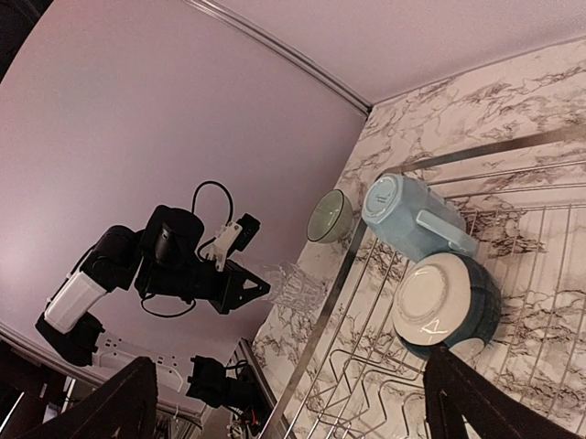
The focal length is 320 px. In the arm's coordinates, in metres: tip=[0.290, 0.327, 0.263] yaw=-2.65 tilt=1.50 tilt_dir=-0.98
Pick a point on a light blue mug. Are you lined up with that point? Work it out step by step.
Light blue mug: pixel (406, 214)
Where the gripper would land, going straight down: (530, 419)
Error right in the image ~ 0.016 m (measured in the arm's xy plane; from this camera angle, the point appears left of the landing spot)
Error up in the image ~ 0.195 m
Image right, in the arm's axes = (cos(yaw), sin(yaw)) = (cos(-2.65), sin(-2.65)) = (-0.882, -0.472)
Image up, in the arm's axes = (-sin(yaw), cos(yaw)) = (0.472, -0.882)
Move = error right * image right + error up * image up = 0.016 * (-0.882, -0.472) + 0.195 * (0.472, -0.882) = (0.078, -0.180) m
New position = tip + move = (0.290, 0.327) + (0.078, -0.180) = (0.368, 0.147) m
Length of the move = sqrt(0.078**2 + (-0.180)**2) = 0.196 m
Lined up (within 0.02 m)? 0.196 >= 0.02, so no
